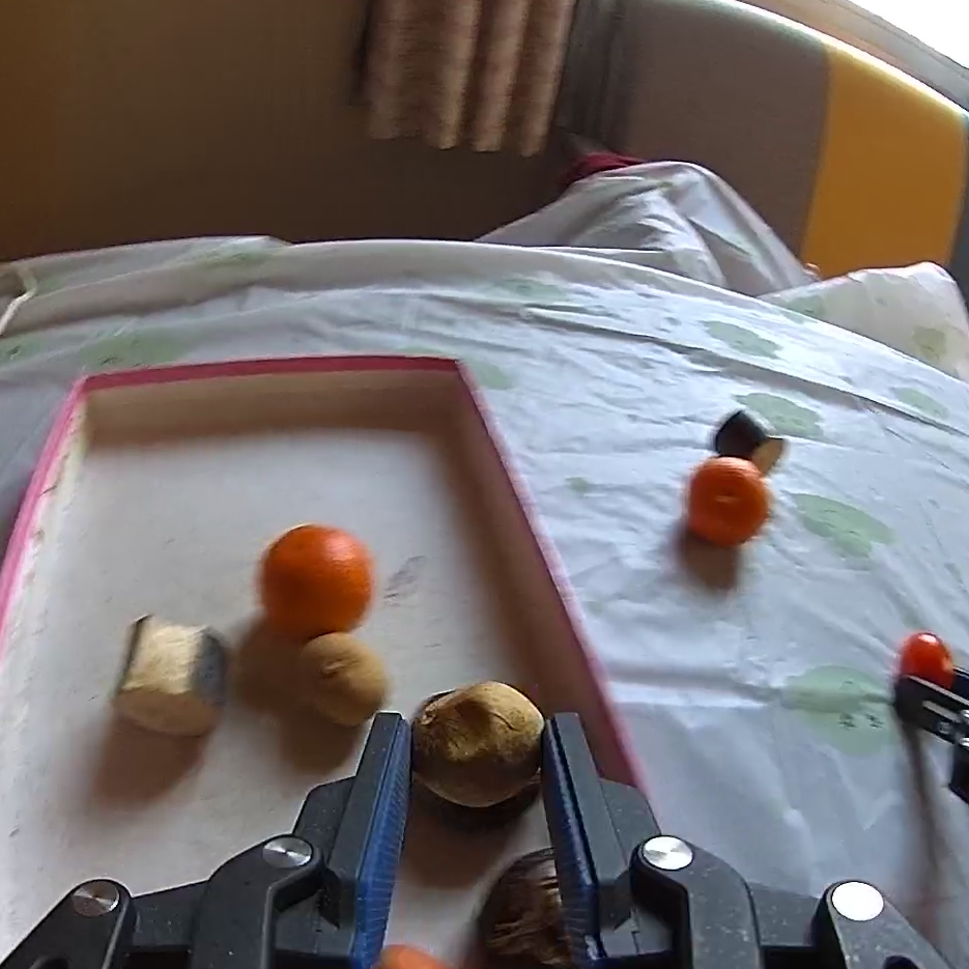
Question: Is it the small brown fruit seen at (346, 682) or the pink-rimmed tray that's closer to the camera?
Answer: The small brown fruit is nearer.

Question: open gripper how much for the small brown fruit seen at (346, 682)?
Answer: 2.5 centimetres wide.

